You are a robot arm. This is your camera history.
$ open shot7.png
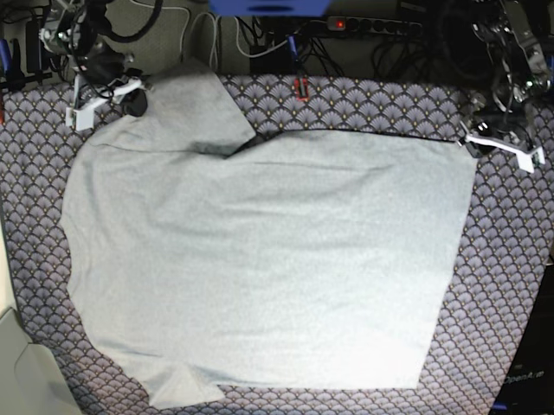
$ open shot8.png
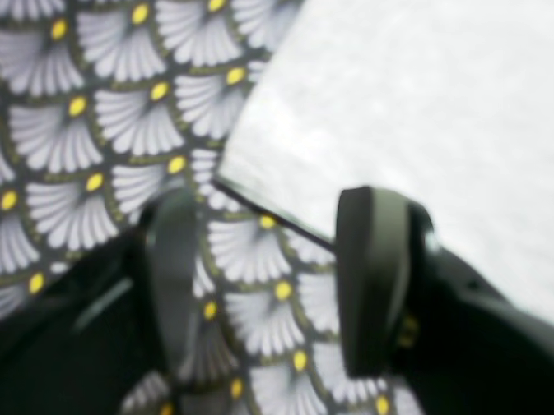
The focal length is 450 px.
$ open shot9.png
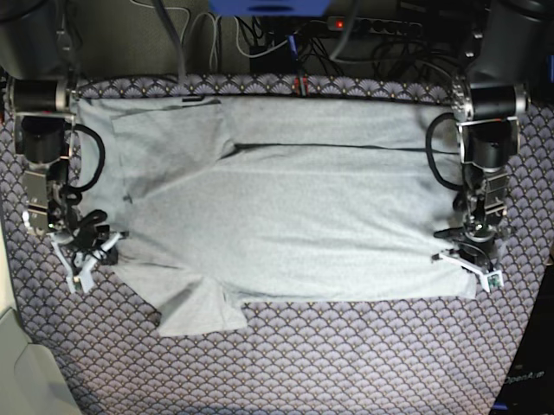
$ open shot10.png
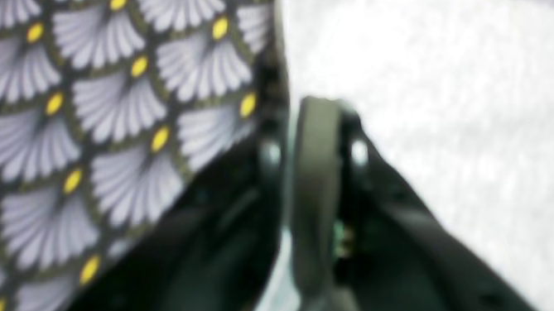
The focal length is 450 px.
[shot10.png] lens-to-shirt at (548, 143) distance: 11.7 cm
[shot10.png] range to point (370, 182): 9.1 cm
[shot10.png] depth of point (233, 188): 8.7 cm
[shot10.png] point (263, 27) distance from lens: 14.5 cm
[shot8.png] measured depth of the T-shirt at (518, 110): 18.7 cm
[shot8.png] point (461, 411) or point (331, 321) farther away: Point (331, 321)
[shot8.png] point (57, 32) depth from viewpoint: 16.0 cm
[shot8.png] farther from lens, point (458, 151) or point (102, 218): Point (458, 151)
